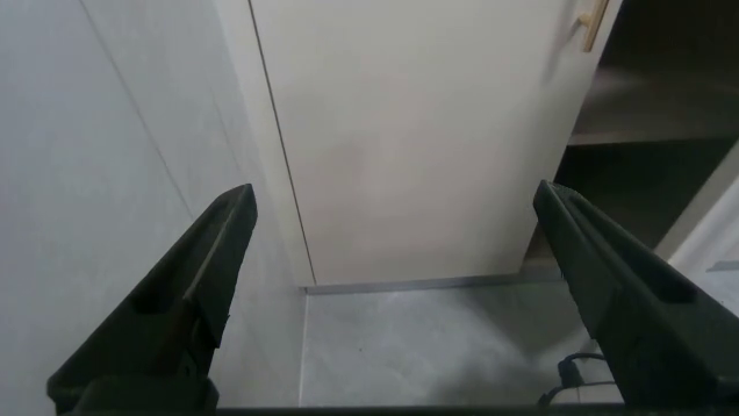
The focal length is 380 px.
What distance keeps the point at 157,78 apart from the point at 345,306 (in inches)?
24.09

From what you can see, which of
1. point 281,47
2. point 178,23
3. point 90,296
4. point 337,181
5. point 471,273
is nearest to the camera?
point 90,296

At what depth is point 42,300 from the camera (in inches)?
5.76

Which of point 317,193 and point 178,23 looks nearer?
point 178,23

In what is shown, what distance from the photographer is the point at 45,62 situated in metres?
0.15

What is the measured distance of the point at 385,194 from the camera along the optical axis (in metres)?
0.54

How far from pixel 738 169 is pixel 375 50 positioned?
574 mm

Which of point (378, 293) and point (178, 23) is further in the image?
point (378, 293)

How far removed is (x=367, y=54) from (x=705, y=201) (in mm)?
600

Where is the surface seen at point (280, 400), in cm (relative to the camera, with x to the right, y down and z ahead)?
(-12.4, 26.7, 52.1)

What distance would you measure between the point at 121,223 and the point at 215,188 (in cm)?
12.5

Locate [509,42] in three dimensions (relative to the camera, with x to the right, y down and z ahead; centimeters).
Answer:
(15.0, -17.8, 40.9)

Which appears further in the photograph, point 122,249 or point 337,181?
point 337,181

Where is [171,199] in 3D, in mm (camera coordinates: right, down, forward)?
(-128, -6, 243)

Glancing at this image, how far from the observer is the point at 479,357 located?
0.70 m

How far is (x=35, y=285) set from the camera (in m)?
0.14

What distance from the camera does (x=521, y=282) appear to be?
80.1 centimetres

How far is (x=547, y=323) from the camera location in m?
0.74

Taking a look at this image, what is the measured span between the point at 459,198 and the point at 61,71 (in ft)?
1.59

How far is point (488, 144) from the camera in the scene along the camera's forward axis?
0.50m

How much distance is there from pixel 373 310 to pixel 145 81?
633mm

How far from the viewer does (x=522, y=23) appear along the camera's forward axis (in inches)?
15.60

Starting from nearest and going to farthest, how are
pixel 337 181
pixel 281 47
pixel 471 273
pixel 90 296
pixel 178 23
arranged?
pixel 90 296 < pixel 178 23 < pixel 281 47 < pixel 337 181 < pixel 471 273
